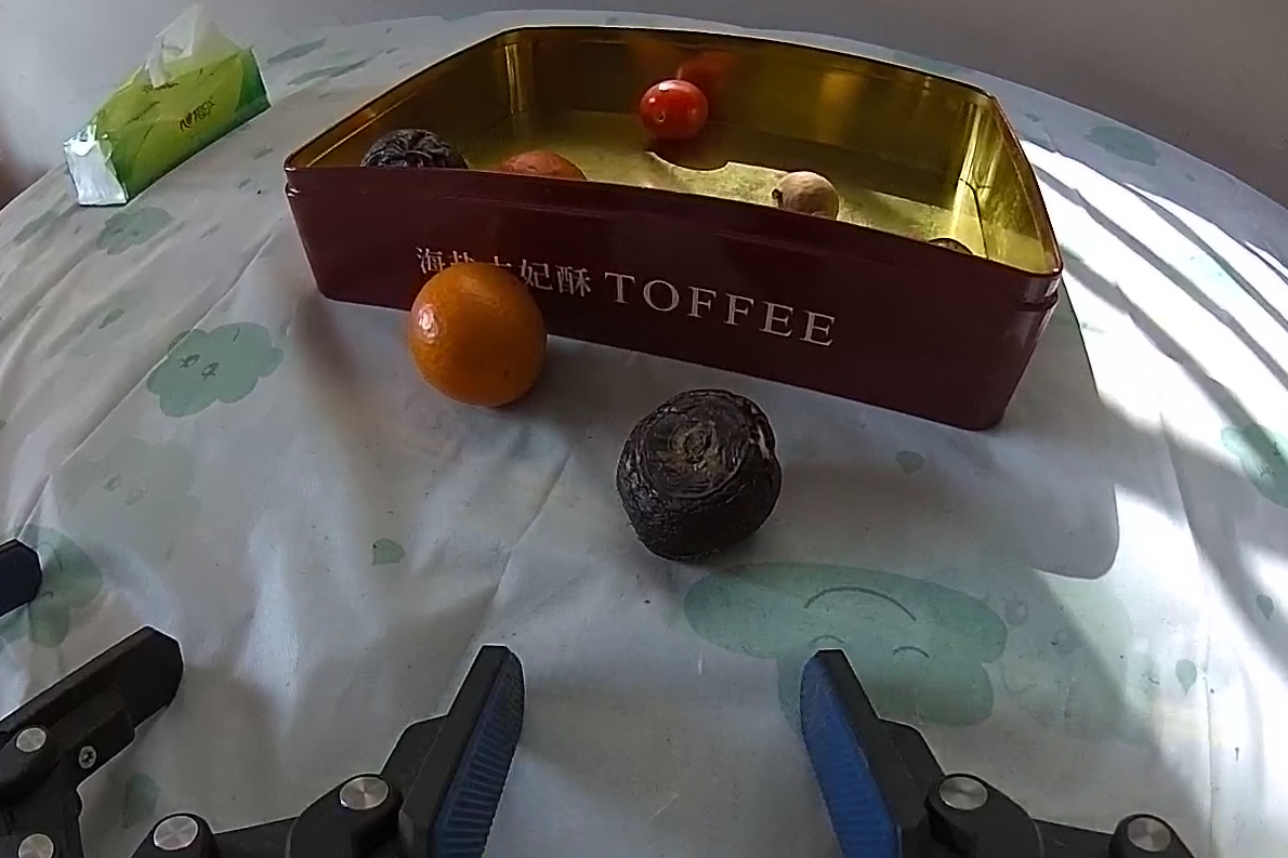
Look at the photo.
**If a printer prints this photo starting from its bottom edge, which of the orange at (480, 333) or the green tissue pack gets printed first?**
the orange

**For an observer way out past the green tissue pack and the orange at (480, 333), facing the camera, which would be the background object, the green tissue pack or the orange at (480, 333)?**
the orange

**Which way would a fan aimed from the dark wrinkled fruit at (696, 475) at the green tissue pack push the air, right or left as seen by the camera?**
left

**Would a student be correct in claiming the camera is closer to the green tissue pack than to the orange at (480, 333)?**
no

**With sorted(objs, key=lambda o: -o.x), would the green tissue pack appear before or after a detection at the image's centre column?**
after

